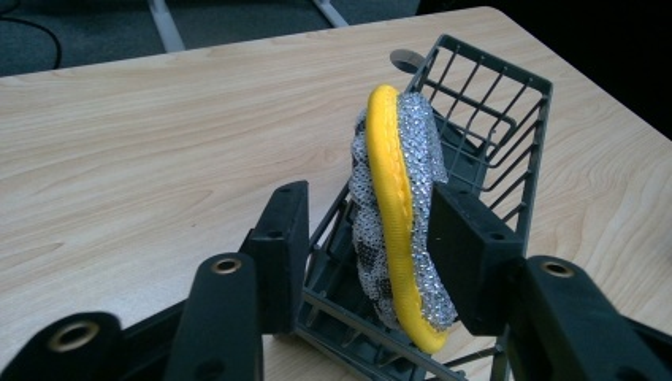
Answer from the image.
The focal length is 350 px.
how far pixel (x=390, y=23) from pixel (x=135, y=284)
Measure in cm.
I'd say 42.6 centimetres.
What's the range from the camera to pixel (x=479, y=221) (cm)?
It's 7.8 centimetres away.
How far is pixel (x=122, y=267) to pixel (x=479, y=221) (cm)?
I'd say 22.6 centimetres.
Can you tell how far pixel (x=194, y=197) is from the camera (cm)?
The depth is 25.9 centimetres.
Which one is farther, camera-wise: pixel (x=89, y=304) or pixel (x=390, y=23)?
Pixel (x=390, y=23) is further.
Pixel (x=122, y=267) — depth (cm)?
Pixel (x=122, y=267) sits about 22.0 centimetres away.
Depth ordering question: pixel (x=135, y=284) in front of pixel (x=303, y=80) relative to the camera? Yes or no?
yes
